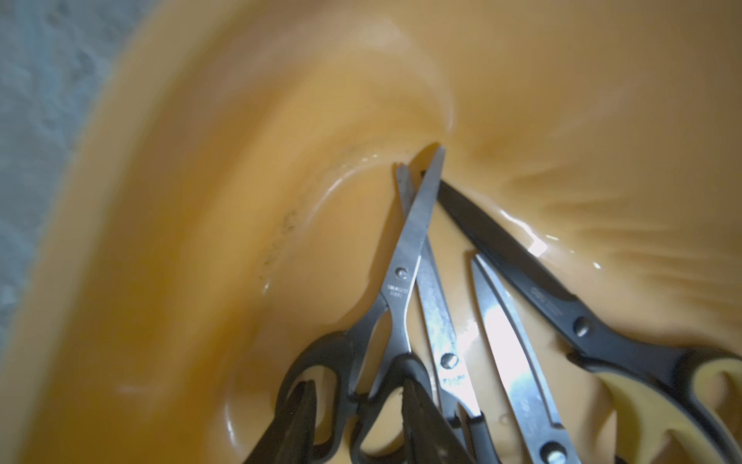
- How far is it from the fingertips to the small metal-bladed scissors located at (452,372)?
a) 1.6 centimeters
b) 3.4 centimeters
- b
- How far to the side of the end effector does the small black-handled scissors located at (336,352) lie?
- Left: 1.1 centimeters.
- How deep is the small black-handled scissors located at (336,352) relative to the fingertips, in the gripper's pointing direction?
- 0.7 centimeters.
